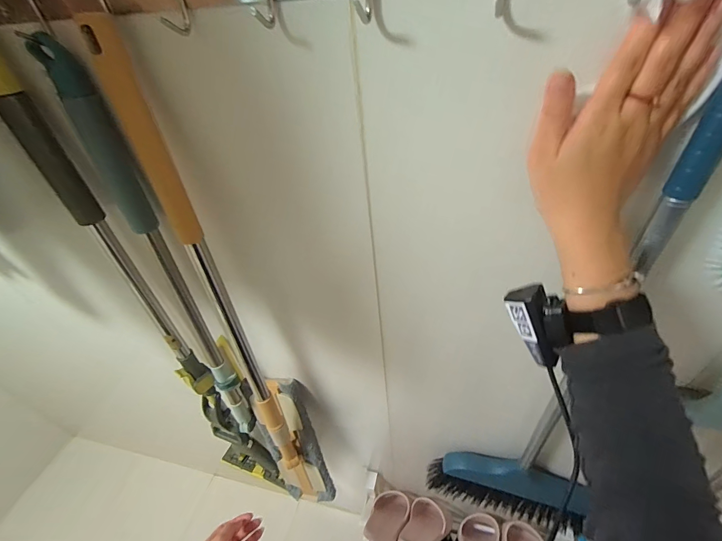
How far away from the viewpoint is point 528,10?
240 mm

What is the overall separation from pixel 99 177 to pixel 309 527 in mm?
1327

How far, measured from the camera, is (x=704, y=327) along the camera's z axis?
37.4 cm

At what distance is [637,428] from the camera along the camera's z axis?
244 millimetres

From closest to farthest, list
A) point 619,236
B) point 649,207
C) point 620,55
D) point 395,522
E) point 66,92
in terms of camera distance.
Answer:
1. point 620,55
2. point 619,236
3. point 649,207
4. point 66,92
5. point 395,522

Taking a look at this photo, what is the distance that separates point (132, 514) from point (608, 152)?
1794mm

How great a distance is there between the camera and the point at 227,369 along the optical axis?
0.633 meters

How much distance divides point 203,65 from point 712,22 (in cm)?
39.4

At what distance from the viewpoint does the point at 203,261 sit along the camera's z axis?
43.1 centimetres

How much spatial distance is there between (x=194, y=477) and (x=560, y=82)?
66.91 inches

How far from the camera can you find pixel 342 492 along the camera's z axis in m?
1.298

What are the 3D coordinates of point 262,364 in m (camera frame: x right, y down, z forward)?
(-0.194, 0.188, 0.682)

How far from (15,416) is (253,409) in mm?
1126

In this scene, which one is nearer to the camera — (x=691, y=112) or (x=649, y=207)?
(x=691, y=112)

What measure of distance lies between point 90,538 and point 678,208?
73.02 inches

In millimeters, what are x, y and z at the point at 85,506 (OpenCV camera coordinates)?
(-1017, 876, 1282)

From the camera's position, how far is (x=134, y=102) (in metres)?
0.342

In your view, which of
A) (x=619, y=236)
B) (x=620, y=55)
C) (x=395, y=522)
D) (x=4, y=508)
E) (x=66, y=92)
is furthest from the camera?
(x=4, y=508)

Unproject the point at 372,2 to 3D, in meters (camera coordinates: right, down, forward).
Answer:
(0.009, -0.197, 0.258)

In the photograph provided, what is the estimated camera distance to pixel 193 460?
55.66 inches

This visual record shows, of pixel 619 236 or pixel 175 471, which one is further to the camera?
pixel 175 471

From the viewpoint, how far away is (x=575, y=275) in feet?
0.875
